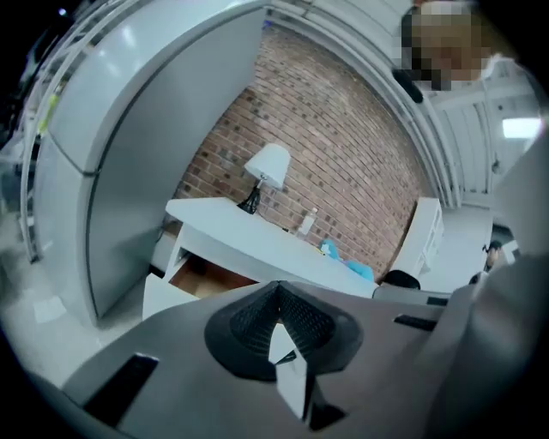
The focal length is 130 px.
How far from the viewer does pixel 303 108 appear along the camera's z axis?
28.45 inches

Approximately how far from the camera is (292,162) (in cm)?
76.9

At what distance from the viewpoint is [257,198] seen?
2.125 ft

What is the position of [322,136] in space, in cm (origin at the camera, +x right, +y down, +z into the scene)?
(31.3, -54.6, 78.0)

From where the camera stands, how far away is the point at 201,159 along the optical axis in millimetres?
656

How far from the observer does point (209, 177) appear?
685 millimetres

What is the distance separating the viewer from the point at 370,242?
101.7cm

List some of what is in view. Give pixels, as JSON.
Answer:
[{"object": "open drawer", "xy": [202, 280]}]

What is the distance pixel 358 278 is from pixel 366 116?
1280 mm

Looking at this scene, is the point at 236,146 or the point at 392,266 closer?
the point at 236,146

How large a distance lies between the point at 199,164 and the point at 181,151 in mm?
194

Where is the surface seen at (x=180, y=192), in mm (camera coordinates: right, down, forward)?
(-560, -142, 657)

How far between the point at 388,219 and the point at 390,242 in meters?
0.28

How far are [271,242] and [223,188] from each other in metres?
0.53

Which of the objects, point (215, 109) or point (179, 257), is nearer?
point (179, 257)

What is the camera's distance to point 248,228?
1.117 feet

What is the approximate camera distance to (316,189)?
2.717 feet

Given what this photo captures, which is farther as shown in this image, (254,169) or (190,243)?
(254,169)
